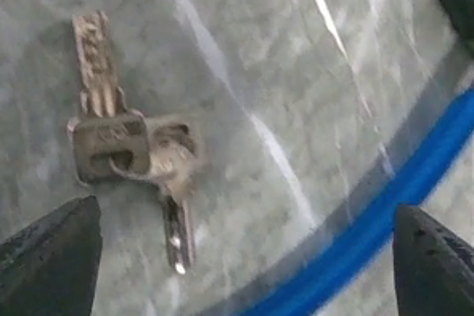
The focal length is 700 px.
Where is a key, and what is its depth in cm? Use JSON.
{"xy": [108, 130], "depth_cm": 17.0}
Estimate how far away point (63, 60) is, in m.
0.163
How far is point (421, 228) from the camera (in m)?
0.124
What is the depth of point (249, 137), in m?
0.192
